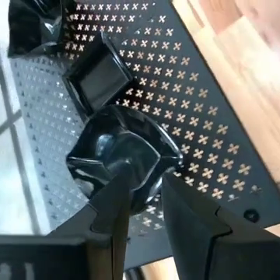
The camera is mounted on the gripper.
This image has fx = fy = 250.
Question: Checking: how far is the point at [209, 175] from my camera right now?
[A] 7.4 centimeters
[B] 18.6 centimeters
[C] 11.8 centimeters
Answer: B

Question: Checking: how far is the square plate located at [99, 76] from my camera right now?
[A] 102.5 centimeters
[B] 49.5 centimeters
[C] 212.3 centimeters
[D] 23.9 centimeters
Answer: D

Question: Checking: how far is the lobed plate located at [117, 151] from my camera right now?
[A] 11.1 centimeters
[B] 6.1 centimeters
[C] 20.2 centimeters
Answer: C

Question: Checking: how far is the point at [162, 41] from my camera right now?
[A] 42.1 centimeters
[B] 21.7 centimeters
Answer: B

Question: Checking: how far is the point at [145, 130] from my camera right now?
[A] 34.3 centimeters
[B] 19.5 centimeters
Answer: B

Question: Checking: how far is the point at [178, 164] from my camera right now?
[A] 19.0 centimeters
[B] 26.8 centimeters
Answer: A

